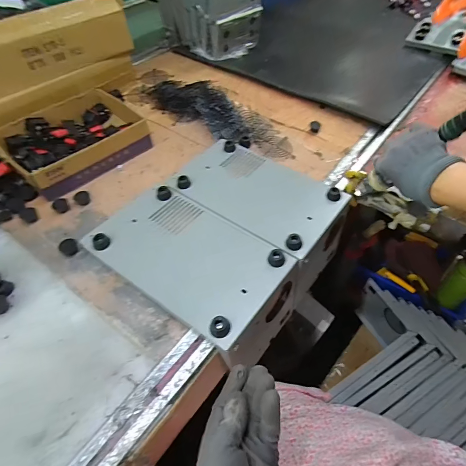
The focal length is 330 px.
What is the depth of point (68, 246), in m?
0.458
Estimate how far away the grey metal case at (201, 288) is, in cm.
50.8
